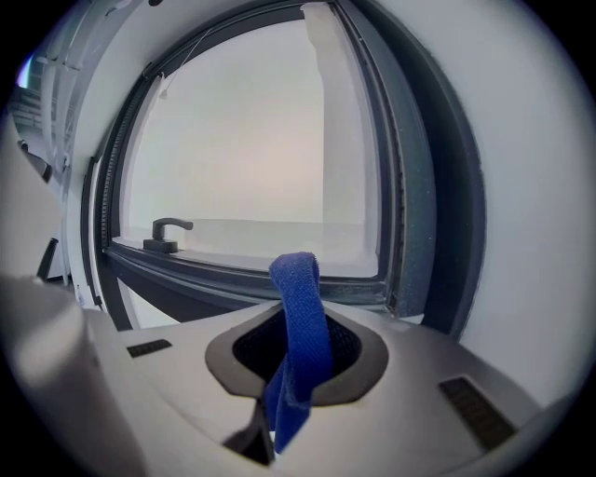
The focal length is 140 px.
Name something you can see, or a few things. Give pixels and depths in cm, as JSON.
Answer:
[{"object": "blue cloth", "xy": [300, 318], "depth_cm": 7.4}]

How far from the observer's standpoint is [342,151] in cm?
16.2

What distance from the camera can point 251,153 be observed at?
0.189 metres

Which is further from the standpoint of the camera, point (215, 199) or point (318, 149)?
point (215, 199)

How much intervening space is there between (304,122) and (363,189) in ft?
0.430

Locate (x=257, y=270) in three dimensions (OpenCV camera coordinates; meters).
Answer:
(-0.049, 0.041, 0.152)

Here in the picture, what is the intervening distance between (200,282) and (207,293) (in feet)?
0.060

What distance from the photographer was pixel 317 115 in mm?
168

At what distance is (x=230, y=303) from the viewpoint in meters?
0.126

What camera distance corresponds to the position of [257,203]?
19.2 centimetres

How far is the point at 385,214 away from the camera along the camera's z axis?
12.4cm

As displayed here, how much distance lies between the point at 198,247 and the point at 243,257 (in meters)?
0.106

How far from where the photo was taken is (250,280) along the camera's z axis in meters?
0.140

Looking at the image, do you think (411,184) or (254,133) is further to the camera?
(254,133)

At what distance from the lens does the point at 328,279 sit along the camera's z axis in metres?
0.134

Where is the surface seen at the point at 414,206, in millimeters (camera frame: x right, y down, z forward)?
(89, -22, 90)

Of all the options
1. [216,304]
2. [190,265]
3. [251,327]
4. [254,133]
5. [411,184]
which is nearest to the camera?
[251,327]

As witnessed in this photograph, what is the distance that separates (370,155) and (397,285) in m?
0.141
